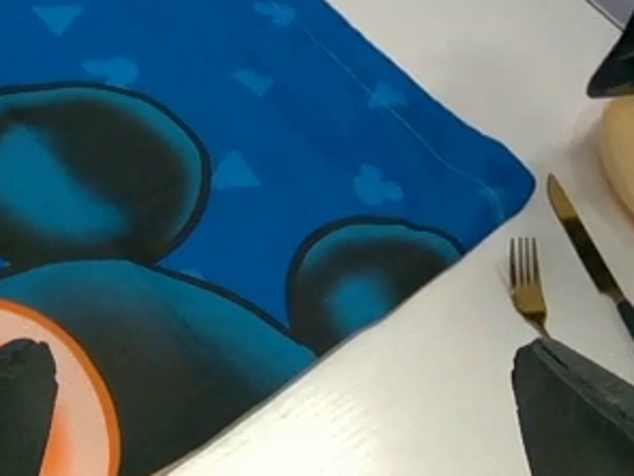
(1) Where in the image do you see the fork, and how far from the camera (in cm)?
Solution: (x=525, y=281), 55.3 centimeters
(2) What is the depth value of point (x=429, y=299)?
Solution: 52.4 centimeters.
